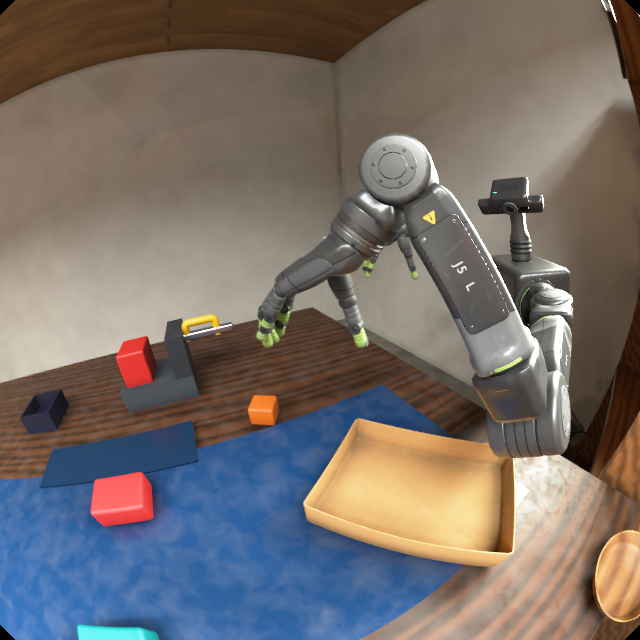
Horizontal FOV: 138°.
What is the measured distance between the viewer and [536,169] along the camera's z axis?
1.00 meters

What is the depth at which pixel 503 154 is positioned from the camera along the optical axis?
114.9cm

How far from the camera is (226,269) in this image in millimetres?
2473

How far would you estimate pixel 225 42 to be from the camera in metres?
1.49

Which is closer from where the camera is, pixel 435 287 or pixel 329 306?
pixel 435 287

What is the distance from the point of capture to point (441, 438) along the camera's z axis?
0.43 metres

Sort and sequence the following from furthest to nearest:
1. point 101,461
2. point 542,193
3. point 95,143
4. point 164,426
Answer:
point 95,143
point 542,193
point 164,426
point 101,461

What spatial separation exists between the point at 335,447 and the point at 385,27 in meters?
3.20

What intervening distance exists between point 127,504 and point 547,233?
1.98 metres

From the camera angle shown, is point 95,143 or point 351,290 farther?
point 95,143

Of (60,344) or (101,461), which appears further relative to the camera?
(60,344)

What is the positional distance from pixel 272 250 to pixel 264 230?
0.738ft

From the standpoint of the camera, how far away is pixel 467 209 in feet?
5.04

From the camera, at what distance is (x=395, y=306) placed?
97.88 inches

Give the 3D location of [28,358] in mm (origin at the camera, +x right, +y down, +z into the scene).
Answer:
(-3100, 409, 1575)

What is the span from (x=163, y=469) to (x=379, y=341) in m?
2.45

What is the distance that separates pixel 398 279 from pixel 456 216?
228.0 centimetres

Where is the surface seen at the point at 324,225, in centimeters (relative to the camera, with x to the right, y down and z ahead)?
(5.0, -104.4, 281.7)

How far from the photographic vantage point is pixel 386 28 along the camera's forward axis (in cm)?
135.3

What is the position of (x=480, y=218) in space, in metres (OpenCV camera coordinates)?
(1.073, -0.679, 1.468)

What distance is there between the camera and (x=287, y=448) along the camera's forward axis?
1.663 ft

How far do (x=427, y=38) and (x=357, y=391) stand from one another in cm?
258.3

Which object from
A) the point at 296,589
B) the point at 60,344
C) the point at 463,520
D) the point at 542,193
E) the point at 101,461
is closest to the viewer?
the point at 296,589
